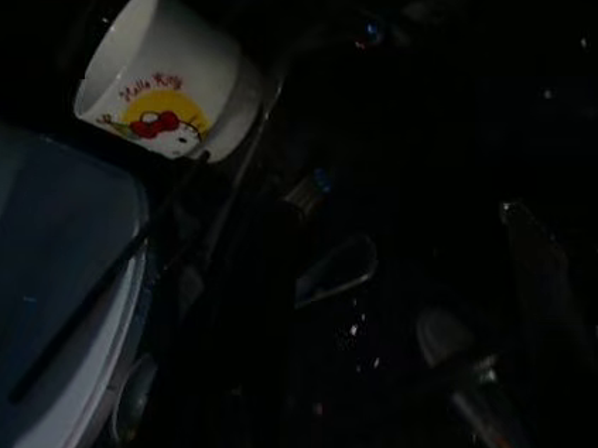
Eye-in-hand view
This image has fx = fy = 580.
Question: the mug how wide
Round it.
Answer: 0.10 metres

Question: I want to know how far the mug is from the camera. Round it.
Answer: 0.31 metres

